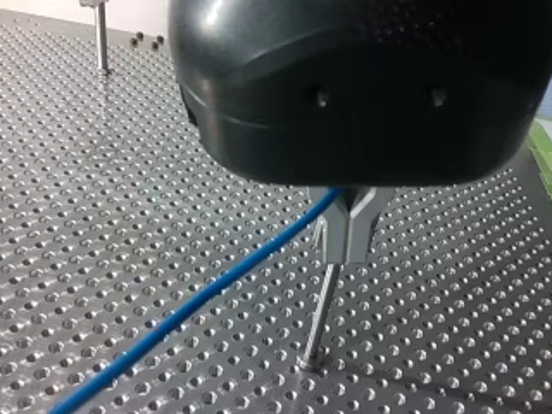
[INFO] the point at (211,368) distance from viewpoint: 339 mm.
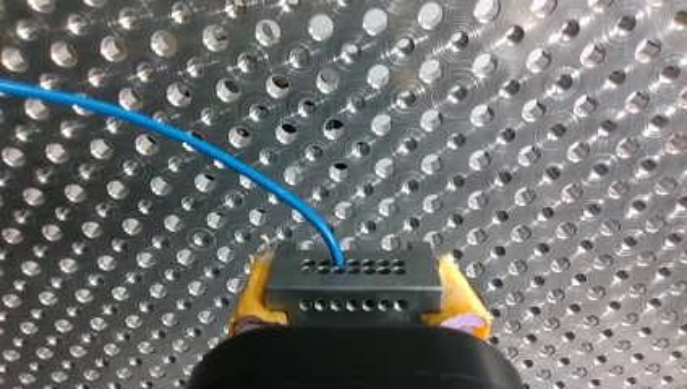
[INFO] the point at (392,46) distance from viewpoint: 184 mm.
